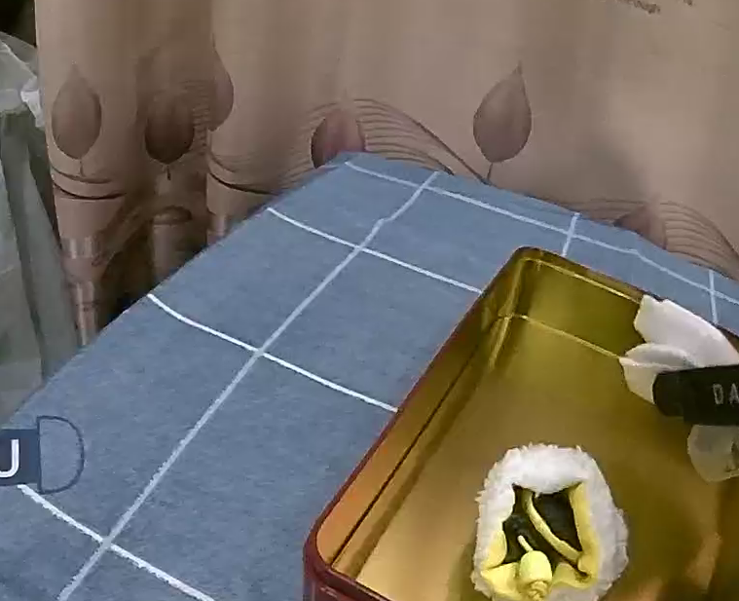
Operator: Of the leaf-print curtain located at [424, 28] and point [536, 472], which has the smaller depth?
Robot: point [536, 472]
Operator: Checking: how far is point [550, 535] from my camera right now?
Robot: 7.3 in
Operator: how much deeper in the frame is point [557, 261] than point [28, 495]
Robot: 4.4 in
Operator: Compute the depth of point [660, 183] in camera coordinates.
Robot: 17.8 in
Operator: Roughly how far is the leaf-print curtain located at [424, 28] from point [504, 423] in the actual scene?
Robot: 13.7 in
